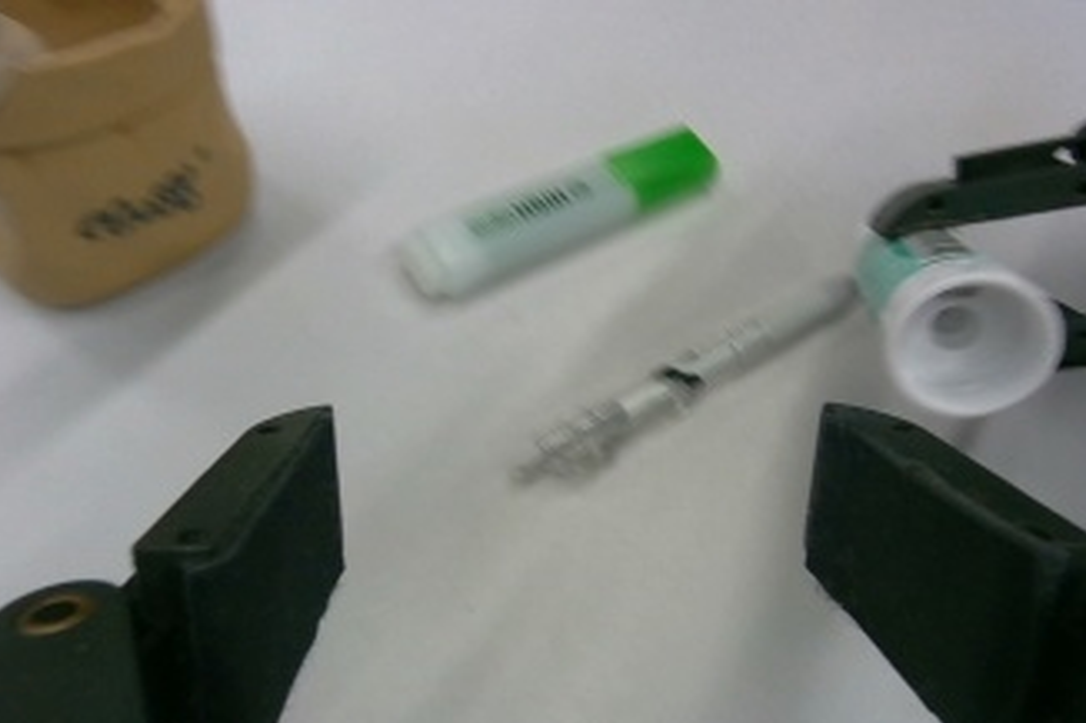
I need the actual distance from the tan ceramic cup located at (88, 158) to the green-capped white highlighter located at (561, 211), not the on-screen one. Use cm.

Around 13.5 centimeters.

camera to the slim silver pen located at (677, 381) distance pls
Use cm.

22.0 centimeters or so.

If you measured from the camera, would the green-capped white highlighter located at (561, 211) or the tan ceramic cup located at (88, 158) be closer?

That's the tan ceramic cup.

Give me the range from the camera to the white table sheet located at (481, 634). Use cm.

About 18.6 centimeters.

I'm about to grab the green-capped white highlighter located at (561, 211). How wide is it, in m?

Close to 0.024 meters.

